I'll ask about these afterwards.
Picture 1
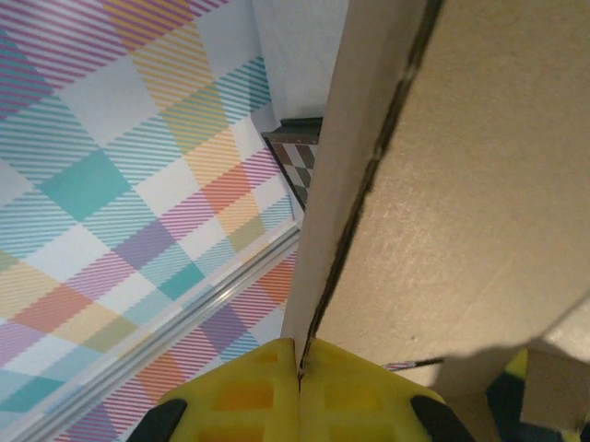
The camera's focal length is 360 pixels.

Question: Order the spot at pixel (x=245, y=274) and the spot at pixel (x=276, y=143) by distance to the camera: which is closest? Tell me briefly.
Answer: The spot at pixel (x=276, y=143) is nearer the lens.

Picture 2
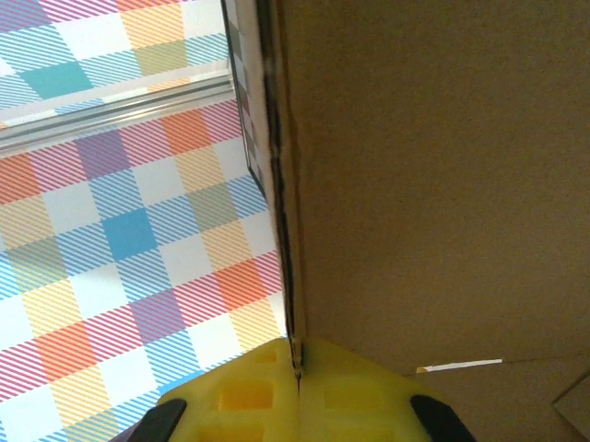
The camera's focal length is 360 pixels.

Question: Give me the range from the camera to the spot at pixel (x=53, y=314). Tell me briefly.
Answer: Estimated at 68.5 cm.

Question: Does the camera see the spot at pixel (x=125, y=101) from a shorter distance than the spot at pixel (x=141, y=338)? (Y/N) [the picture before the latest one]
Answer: Y

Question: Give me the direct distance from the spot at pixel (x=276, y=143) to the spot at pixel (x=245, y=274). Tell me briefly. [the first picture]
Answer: Somewhere around 44.6 cm.

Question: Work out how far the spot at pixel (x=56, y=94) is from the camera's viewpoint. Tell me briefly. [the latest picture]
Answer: Roughly 63.9 cm.

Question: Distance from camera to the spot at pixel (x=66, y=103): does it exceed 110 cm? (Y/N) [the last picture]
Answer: N

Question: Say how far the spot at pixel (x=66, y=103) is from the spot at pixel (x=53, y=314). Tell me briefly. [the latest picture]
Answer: My estimate is 40.1 cm.

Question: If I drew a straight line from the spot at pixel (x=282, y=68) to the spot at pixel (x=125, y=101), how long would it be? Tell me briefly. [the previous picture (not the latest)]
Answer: 20.5 cm or so.

